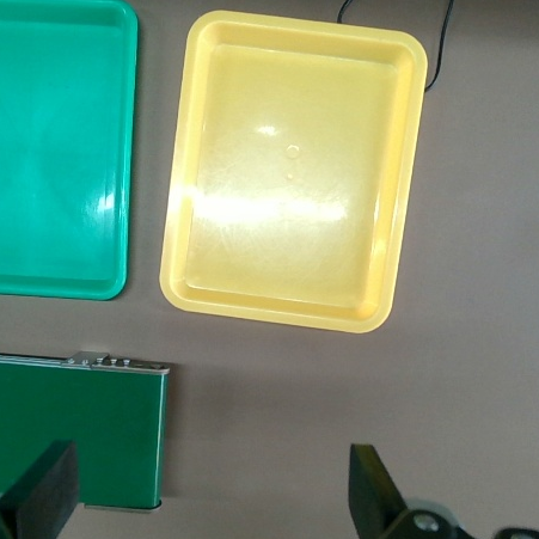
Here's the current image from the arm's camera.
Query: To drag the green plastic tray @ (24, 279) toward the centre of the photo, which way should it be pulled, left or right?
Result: Right
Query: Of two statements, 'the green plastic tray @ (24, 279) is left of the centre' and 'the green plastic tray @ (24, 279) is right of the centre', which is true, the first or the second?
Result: The first
